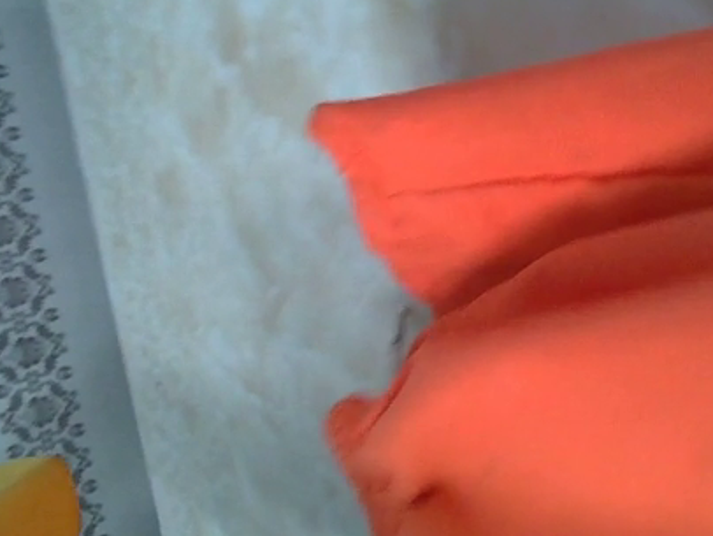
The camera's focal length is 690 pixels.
Quick one: depth of pixel (67, 213)? Measure in centimeters. Use a full sentence.
Answer: Looking through the camera, pixel (67, 213) is about 70.6 centimeters away.
what is distance of pixel (411, 287) to the camera
Measure in centimeters. Use a full sentence.
Answer: The depth of pixel (411, 287) is 22.0 centimeters.
which is deeper pixel (57, 266) or pixel (585, 366)
Use a full sentence.
Answer: In this photo, of pixel (57, 266) and pixel (585, 366), the more distant one is pixel (57, 266).
Range to pixel (248, 340)? Measure in centimeters. Use a full sentence.
Answer: Looking through the camera, pixel (248, 340) is about 41.0 centimeters away.
Need depth of pixel (199, 431) from the camera. Measure in centimeters. Use a full sentence.
Answer: The range from the camera to pixel (199, 431) is 52.6 centimeters.
